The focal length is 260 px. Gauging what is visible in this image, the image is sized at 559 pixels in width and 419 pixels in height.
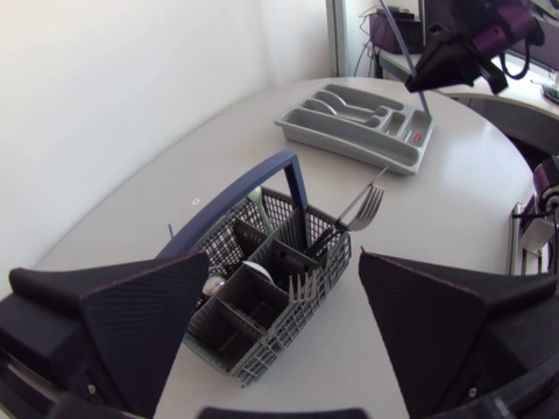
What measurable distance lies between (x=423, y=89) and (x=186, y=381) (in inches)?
19.30

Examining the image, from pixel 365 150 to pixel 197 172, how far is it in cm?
39.6

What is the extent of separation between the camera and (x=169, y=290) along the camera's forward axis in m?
0.080

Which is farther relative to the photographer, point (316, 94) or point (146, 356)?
point (316, 94)

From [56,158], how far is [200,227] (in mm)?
561

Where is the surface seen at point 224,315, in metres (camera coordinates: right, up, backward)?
(-0.069, -0.134, -0.307)

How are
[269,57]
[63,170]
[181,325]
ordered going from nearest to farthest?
[181,325]
[63,170]
[269,57]

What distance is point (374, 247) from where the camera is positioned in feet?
1.373

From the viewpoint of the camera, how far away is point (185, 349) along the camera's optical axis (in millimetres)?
339

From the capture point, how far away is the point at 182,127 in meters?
0.756

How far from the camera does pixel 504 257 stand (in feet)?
1.130

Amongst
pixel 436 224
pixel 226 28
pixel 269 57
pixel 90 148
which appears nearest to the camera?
pixel 436 224

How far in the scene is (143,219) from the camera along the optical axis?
539mm

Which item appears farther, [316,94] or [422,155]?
[316,94]

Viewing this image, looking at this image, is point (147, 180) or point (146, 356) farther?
point (147, 180)

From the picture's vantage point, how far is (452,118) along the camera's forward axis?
2.149 ft

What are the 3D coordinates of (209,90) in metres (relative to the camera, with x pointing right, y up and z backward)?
(-0.232, 0.385, -0.776)

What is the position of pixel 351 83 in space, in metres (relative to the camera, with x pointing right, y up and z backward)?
(0.269, 0.469, -0.881)

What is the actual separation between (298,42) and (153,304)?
4.044ft

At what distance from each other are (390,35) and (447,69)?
1.165m

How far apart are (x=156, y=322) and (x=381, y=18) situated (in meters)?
1.502

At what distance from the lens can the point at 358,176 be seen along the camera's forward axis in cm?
53.8

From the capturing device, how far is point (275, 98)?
2.796 feet
